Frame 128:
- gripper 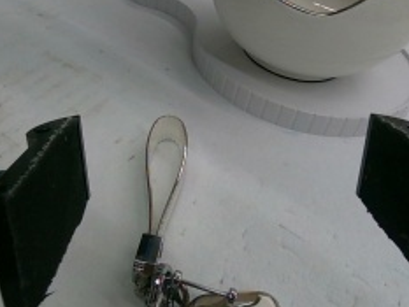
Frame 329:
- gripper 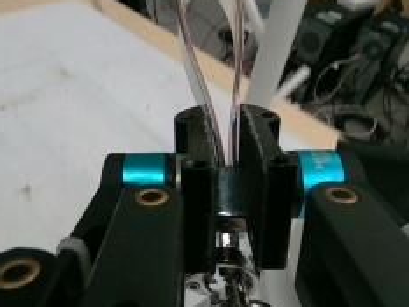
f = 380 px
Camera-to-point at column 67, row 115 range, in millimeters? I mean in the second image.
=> roughly 377 mm
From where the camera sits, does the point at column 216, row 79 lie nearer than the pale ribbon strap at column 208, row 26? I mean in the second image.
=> yes
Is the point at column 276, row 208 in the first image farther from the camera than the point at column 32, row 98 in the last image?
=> no
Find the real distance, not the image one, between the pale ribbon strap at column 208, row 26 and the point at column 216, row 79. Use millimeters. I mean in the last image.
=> roughly 1535 mm
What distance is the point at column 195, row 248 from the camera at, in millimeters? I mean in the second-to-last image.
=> roughly 167 mm
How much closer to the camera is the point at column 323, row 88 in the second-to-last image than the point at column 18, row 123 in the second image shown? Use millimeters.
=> 108 mm
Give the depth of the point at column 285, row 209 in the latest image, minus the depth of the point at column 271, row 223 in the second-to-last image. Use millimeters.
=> -93 mm
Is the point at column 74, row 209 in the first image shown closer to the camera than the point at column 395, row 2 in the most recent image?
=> yes
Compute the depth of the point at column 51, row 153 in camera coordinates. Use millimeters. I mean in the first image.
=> roughly 89 mm
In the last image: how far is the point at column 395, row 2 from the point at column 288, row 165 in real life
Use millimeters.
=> roughly 2494 mm
